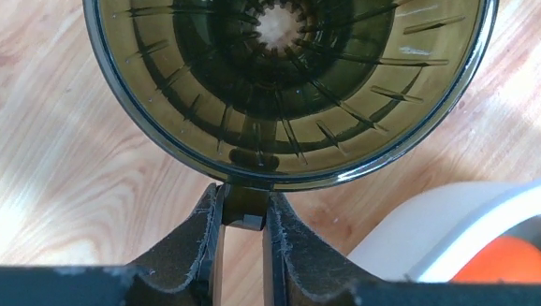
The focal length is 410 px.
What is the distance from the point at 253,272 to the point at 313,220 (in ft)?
0.141

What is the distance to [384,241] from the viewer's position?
0.612 ft

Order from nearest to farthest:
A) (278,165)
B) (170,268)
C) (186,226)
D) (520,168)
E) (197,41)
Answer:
(170,268) → (186,226) → (278,165) → (197,41) → (520,168)

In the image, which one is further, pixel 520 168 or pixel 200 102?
pixel 520 168

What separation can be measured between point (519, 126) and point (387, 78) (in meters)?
0.126

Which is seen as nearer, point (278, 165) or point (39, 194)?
point (278, 165)

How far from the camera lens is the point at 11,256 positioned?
196mm

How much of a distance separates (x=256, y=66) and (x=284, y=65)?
12mm

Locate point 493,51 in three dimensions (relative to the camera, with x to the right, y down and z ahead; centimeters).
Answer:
(11.4, -5.2, 21.1)

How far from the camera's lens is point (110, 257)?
0.204 metres

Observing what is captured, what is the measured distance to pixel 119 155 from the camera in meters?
0.193

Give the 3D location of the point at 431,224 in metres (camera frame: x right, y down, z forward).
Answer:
(0.062, 0.028, 0.161)

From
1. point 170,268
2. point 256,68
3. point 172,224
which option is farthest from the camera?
point 172,224

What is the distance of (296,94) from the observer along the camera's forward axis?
0.169 meters

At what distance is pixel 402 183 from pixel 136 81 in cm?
15.6

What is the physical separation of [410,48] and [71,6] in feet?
0.475

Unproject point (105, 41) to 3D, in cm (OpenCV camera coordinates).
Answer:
(-4.4, -3.0, 10.6)

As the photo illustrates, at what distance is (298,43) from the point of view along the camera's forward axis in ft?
0.587

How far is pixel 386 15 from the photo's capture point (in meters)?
0.144

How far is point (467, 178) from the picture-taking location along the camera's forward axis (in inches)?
8.84

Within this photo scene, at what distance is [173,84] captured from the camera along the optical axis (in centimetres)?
13.2

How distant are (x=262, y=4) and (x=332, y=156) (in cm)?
8.6

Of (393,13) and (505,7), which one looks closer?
(393,13)
